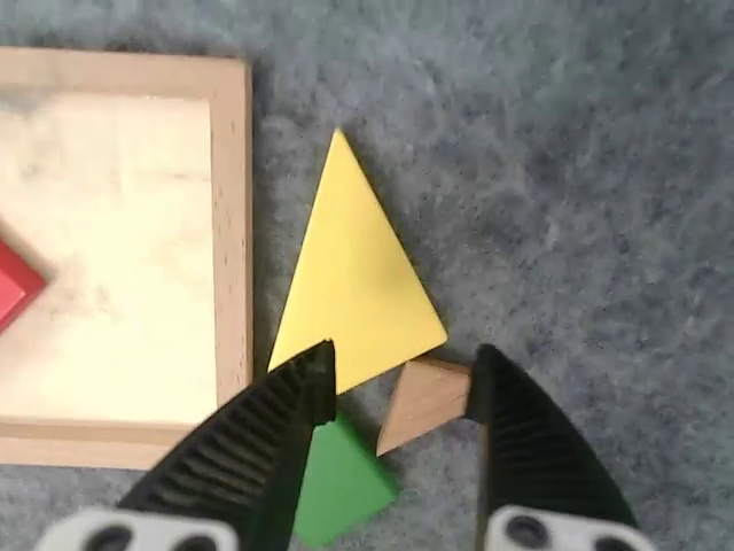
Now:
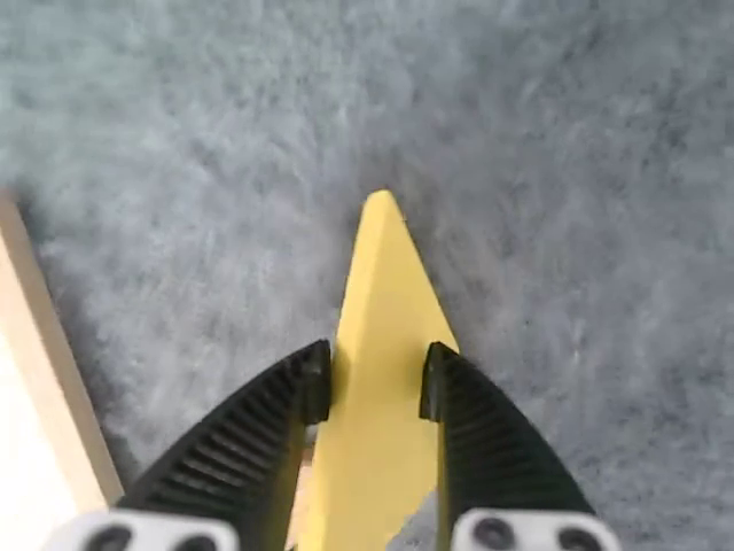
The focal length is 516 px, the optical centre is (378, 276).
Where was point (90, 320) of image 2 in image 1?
[276, 200]
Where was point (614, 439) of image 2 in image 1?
[695, 402]
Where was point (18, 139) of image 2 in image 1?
[272, 19]
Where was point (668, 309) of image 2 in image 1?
out of view
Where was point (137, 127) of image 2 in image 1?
[381, 35]
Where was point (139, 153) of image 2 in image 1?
[375, 58]
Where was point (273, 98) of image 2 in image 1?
[506, 37]
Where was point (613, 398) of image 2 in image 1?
[704, 365]
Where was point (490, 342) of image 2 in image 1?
[619, 294]
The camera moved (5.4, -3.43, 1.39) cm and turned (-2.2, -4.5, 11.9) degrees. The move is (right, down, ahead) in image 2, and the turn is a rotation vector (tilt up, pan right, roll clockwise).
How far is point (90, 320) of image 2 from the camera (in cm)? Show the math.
In image 1: (276, 200)
Lens distortion: small
Corrected for the turn = (276, 200) rotated by (2.2, 4.5, -11.9) degrees = (301, 199)
Parallax in x = 301 - 90 = 211 px
Pixels from centre = 301 - 378 = -77 px
Depth = (focal length * move right - pixels from centre * move ahead) / parallax = (516 * 5.4 - (-77) * 1.39) / 211 = (2786.4 - (-107.03)) / 211 = 2893.43 / 211 = 13.7 cm
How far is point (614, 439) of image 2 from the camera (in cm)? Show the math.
In image 1: (695, 402)
Lens distortion: small
Corrected for the turn = (695, 402) rotated by (2.2, 4.5, -11.9) degrees = (770, 312)
Parallax in x = 770 - 614 = 156 px
Pixels from centre = 770 - 378 = 392 px
Depth = (focal length * move right - pixels from centre * move ahead) / parallax = (516 * 5.4 - 392 * 1.39) / 156 = (2786.4 - 544.88) / 156 = 2241.52 / 156 = 14.4 cm
